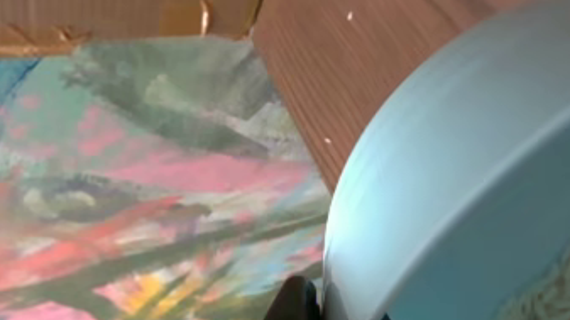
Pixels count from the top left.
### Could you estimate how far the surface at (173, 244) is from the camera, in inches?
33.0in

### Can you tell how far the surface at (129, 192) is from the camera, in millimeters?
672mm

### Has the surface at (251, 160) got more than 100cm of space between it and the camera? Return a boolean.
False

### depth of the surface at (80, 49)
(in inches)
18.2in

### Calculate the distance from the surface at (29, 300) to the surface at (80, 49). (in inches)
18.9in

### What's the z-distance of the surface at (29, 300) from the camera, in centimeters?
80.3cm

